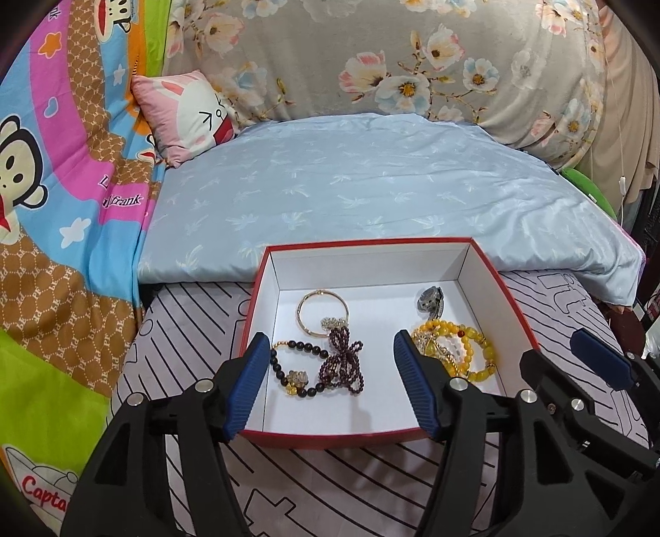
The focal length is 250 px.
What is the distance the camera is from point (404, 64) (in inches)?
26.88

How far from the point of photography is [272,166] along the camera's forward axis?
0.514m

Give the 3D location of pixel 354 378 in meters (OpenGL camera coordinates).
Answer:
(0.021, -0.094, -0.202)

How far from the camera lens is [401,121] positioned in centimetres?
81.1

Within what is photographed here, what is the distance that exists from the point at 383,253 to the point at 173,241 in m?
0.290

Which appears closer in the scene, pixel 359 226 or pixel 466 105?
pixel 359 226

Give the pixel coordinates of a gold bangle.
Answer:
(324, 292)

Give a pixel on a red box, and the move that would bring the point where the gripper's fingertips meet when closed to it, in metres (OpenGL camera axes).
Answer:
(371, 243), offset (0.043, 0.061, -0.128)

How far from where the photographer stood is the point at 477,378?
0.628ft

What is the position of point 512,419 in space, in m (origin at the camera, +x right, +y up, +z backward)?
(0.060, -0.049, -0.055)

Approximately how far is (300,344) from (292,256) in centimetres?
9.1

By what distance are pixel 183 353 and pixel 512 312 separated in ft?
1.079

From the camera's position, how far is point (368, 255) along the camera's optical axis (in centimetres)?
26.7

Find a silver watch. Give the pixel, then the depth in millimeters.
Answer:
[431, 300], 252 millimeters

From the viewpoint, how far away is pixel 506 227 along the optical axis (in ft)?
1.068

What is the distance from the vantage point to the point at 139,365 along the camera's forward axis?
0.210 meters

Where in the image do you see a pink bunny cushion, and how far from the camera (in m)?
[190, 112], 0.586 m

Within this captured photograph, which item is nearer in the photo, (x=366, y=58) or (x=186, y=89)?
(x=186, y=89)

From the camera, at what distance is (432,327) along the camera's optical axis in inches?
9.22

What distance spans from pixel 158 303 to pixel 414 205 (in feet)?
1.302

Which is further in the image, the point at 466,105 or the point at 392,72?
the point at 466,105

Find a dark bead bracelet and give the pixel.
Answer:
[307, 348]

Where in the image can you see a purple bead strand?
(345,366)
